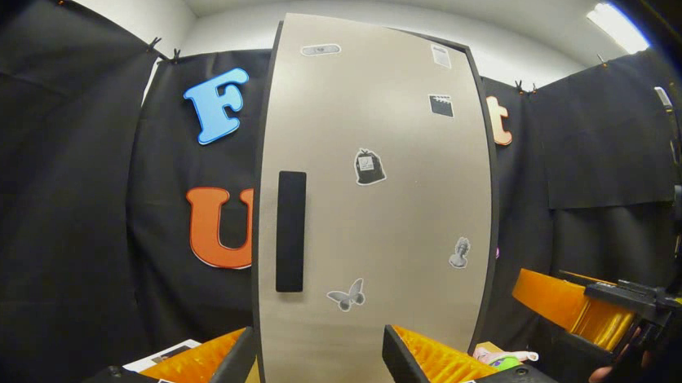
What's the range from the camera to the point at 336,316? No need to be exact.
Around 12 inches
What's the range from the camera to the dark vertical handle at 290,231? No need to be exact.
Around 12 inches
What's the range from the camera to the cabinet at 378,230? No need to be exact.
Around 13 inches
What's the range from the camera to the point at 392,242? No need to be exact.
Around 13 inches
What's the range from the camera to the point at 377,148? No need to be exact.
Around 13 inches
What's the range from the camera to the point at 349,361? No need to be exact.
Around 11 inches
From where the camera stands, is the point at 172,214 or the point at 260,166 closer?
The point at 260,166
